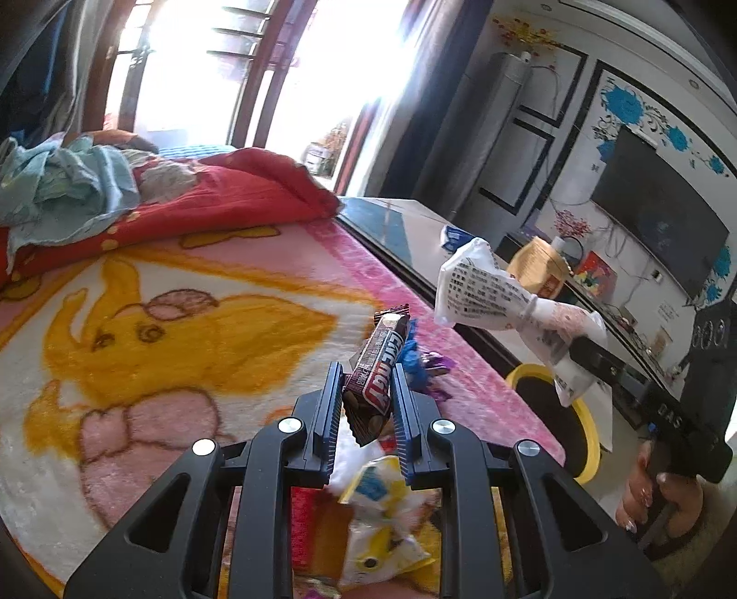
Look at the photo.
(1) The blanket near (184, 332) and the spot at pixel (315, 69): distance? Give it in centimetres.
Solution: Around 244.8 cm
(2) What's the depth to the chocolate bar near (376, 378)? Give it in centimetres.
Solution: Around 11.4 cm
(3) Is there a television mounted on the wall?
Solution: Yes, a dark flat-screen television is mounted on the wall at the right.
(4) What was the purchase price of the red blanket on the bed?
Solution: The price of the red blanket cannot be determined from the photo.
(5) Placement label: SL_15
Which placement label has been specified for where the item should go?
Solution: The label is SL_15.
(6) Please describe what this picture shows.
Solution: The picture shows a dark gripper holding a brown-wrapped bar above a bed with a colorful cartoon-patterned cover, while a hand-held device at the right grips a white plastic package in a room with a bright window.
